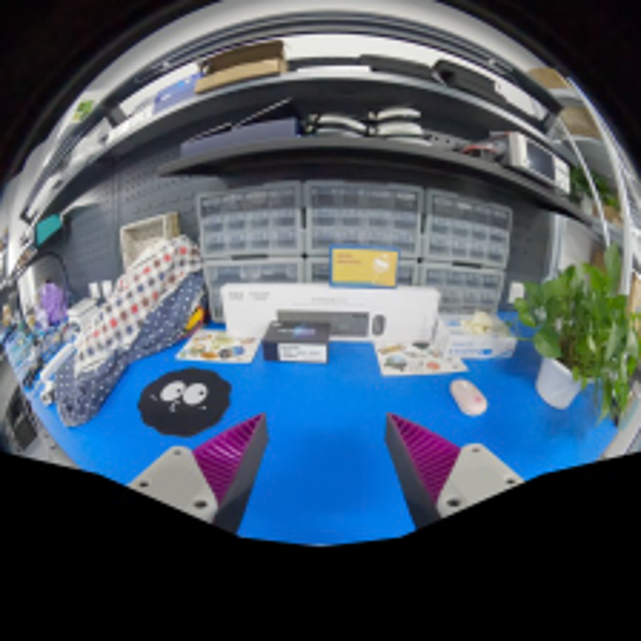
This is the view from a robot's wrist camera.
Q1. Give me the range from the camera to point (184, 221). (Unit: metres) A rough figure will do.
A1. 0.74 m.

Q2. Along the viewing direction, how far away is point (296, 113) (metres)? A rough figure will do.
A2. 0.46 m.

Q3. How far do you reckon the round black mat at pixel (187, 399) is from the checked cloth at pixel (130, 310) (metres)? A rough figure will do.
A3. 0.30 m.

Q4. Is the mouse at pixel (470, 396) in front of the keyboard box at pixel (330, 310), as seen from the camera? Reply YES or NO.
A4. YES.

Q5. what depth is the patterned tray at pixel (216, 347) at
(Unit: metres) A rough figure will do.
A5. 0.60 m.

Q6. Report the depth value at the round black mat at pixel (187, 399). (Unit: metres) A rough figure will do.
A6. 0.42 m.

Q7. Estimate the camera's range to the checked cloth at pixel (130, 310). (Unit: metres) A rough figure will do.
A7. 0.50 m.

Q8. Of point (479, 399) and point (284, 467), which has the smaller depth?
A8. Point (284, 467).

